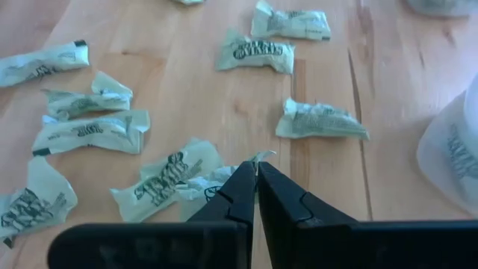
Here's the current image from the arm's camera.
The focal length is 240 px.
Straight-line distance, the small wrapper near (x=57, y=59) to the packet near (x=112, y=131): 6.9 centimetres.
Judging by eye, the pale green-and-white wrapper near (x=319, y=119) is 14.3 centimetres from the camera.
Measured across, the pale green-and-white wrapper near (x=319, y=119) comes to 2.0 centimetres.
